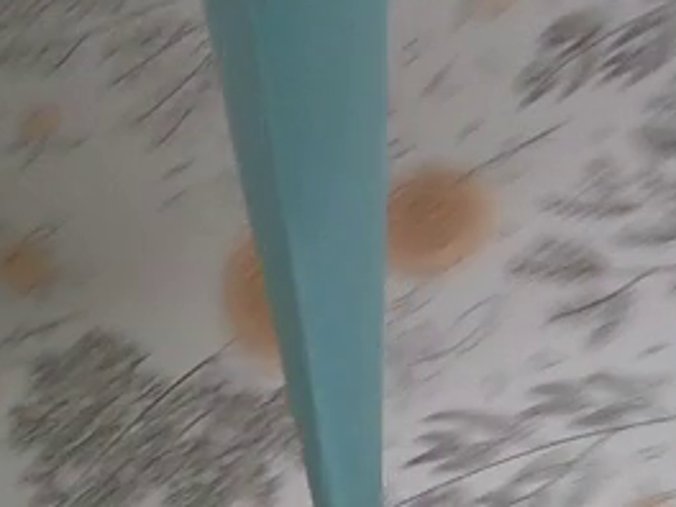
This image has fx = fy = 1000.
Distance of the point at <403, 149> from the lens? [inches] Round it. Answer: I'd say 11 inches.
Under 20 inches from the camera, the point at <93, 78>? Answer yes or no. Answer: yes
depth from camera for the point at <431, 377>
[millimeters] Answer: Roughly 268 millimeters from the viewpoint.
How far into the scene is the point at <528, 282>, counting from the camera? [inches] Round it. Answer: Approximately 11 inches.
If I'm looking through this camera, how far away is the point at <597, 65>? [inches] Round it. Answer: That's 11 inches.
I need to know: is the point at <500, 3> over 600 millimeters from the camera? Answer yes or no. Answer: no
